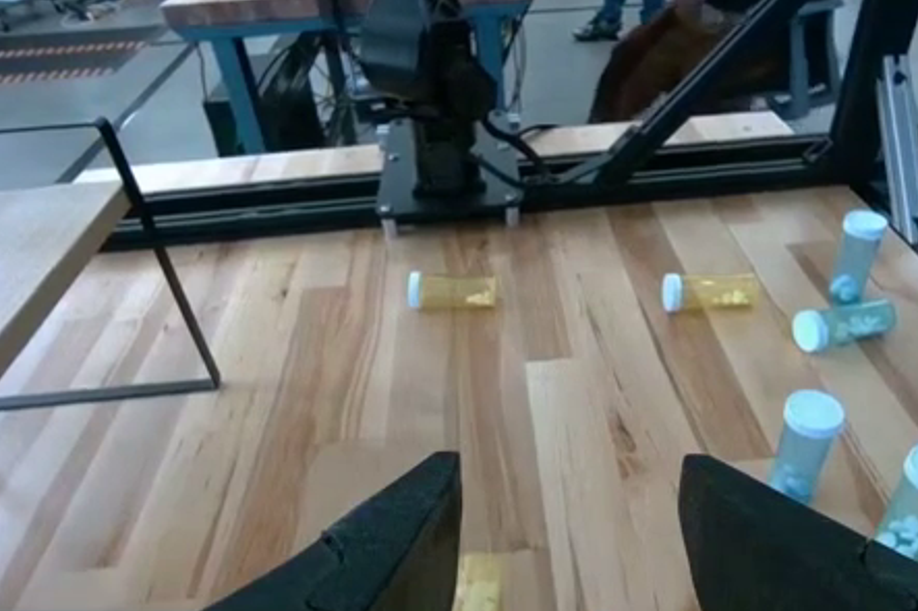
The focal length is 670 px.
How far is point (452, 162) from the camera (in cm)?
55.5
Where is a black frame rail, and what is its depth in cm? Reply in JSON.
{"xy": [208, 384], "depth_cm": 44.0}
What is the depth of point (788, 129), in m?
0.66
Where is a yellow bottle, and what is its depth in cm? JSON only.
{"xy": [695, 291], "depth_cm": 47.2}
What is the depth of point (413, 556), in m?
0.07
